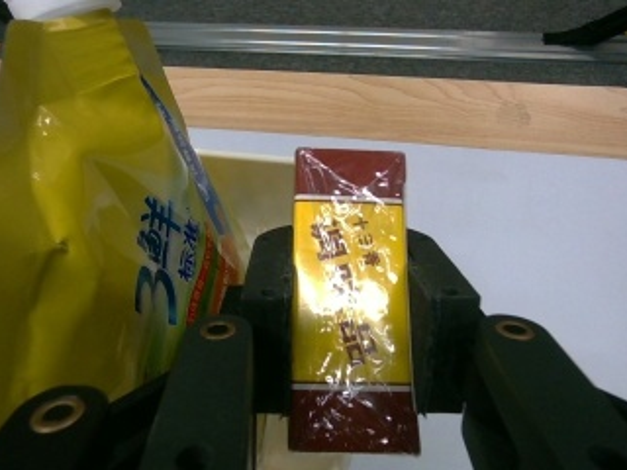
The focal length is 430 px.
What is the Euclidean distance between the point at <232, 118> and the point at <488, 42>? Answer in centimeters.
Roughly 96.4 cm in a straight line.
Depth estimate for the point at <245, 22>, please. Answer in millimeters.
Depth: 1153 mm.
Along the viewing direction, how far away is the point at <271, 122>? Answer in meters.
About 0.332 m from the camera.
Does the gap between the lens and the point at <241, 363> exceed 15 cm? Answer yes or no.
no
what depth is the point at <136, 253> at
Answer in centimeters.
It's about 7.2 cm away.
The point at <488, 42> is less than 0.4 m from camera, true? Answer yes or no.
no
